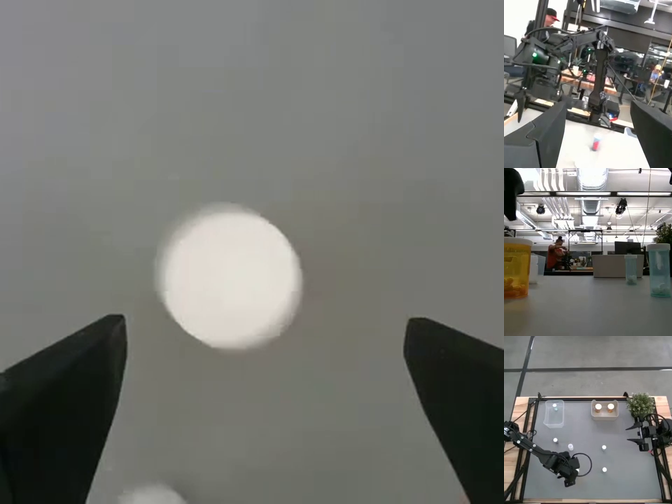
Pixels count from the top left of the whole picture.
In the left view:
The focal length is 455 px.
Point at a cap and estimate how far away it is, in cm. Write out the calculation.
Pixel: (230, 275)
Edge pixels: (181, 326), (278, 229)
Apparent size = sqrt((278 - 181)^2 + (326 - 229)^2) = 137 px
Actual size: about 4.5 cm
Distance = focal length * actual size / apparent size = 455 * 4.5 / 137 = 14.9 cm
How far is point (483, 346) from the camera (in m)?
0.087
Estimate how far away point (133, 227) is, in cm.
20.9
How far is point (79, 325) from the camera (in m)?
0.208
